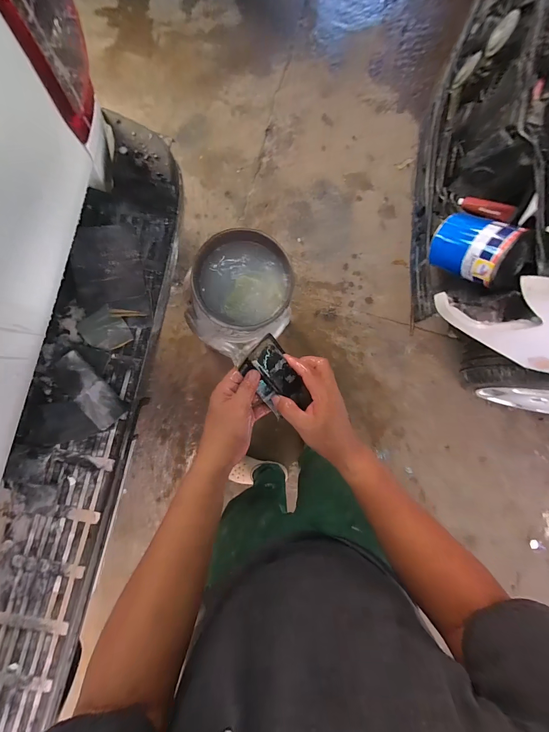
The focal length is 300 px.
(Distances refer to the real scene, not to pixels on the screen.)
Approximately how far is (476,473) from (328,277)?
3.784 ft

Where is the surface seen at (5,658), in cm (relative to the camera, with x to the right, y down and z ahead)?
(-44.9, 48.9, 50.9)

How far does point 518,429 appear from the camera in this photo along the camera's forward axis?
4.693 ft

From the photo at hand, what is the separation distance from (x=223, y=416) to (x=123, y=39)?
77.55 inches

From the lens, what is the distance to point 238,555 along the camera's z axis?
1.813ft

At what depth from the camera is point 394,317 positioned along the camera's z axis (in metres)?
1.394

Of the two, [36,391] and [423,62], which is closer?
[36,391]

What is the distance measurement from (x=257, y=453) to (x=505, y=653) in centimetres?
126.3

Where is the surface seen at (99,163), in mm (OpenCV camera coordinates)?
(-313, -361, 544)

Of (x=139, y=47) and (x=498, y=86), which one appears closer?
(x=498, y=86)

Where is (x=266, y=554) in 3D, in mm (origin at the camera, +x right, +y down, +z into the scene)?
(-14, 322, 522)

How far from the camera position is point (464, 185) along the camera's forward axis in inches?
36.89

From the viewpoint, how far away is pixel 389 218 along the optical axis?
1453 millimetres

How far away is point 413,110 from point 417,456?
1692mm

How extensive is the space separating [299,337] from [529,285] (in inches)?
33.94

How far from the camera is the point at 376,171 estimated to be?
149.2 cm

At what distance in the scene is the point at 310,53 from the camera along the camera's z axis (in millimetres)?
1461

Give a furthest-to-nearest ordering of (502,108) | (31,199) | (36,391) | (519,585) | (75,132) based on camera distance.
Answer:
(519,585), (502,108), (36,391), (75,132), (31,199)

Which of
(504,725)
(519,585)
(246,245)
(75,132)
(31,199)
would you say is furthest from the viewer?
(519,585)

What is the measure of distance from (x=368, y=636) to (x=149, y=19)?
225.7 cm

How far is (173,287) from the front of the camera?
128.1 centimetres

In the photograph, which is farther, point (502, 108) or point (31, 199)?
point (502, 108)

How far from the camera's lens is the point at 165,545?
327 millimetres
